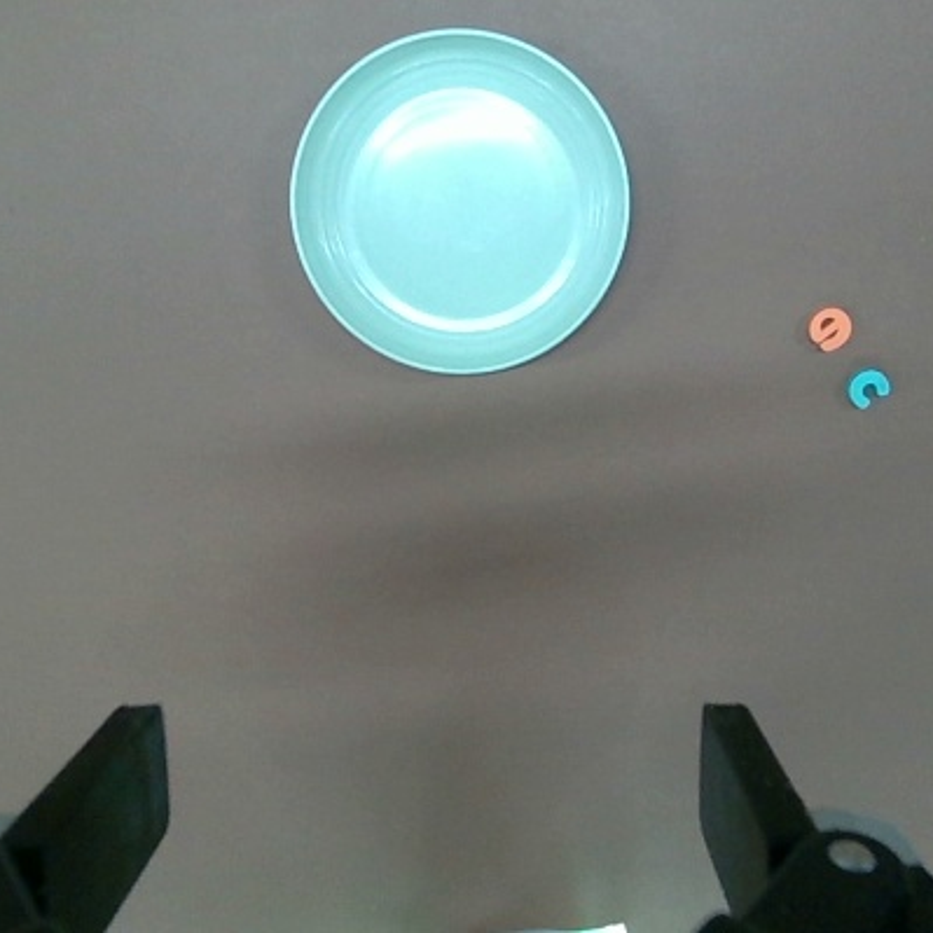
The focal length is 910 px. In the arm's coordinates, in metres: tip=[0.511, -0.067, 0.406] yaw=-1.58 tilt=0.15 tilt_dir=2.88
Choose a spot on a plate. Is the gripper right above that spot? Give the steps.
Plate: pixel (457, 190)
Going straight down, the gripper lands at: (500, 334)
Offset right in the image ~ -0.025 m
Offset up in the image ~ 0.086 m
Image right, in the arm's axes = (cos(yaw), sin(yaw)) = (cos(-1.58), sin(-1.58)) = (-0.009, -1.000)
Image up, in the arm's axes = (-sin(yaw), cos(yaw)) = (1.000, -0.009)
Move = offset right * image right + offset up * image up = -0.025 * (-0.009, -1.000) + 0.086 * (1.000, -0.009) = (0.086, 0.024) m
New position = tip + move = (0.511, -0.067) + (0.086, 0.024) = (0.597, -0.043) m
Distance to move = sqrt(0.086**2 + 0.024**2) = 0.089 m
Lined up (within 0.02 m)? 0.089 >= 0.02, so no
